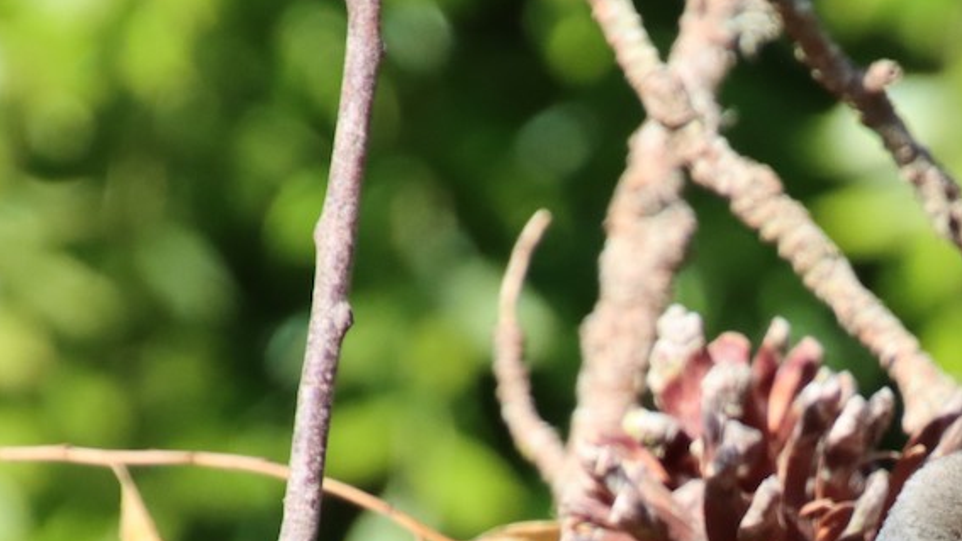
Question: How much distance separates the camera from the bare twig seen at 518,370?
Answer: 23.3 inches

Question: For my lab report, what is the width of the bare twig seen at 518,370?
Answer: 0.3 inches

